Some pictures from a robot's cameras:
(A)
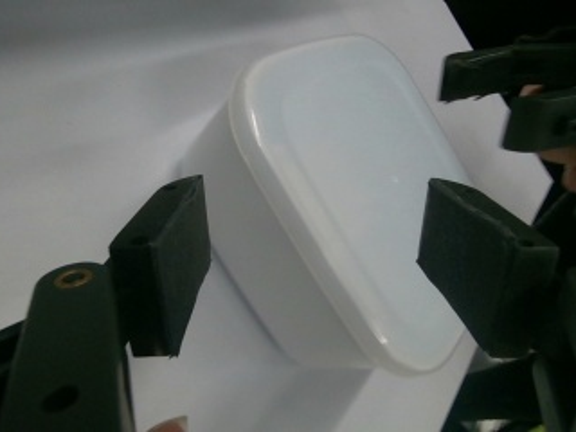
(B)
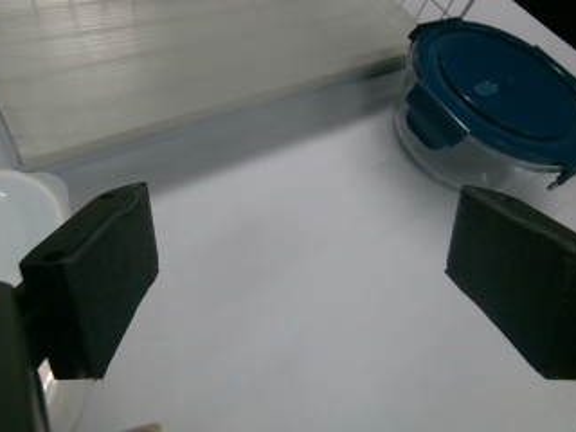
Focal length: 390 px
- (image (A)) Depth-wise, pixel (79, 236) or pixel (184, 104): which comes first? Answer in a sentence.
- That's pixel (79, 236).
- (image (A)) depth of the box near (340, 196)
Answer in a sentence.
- That's 130mm.
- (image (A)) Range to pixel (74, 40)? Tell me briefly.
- Around 159mm.
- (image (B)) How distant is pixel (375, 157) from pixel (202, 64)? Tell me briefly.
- Around 154mm.
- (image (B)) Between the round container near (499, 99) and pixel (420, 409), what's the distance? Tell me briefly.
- roughly 208mm
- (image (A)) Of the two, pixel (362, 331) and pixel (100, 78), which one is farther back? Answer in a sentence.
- My answer is pixel (100, 78).
